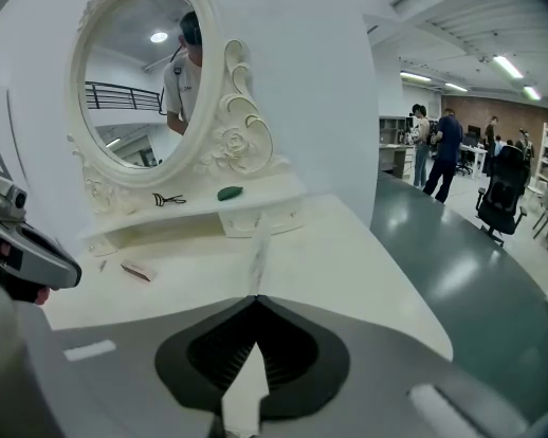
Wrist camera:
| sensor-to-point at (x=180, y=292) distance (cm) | 23.0 |
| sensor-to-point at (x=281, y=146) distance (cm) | 39.3 |
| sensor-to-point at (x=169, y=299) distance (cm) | 21.7 |
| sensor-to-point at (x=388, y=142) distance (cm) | 284.5 |
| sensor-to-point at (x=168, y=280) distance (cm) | 25.4 |
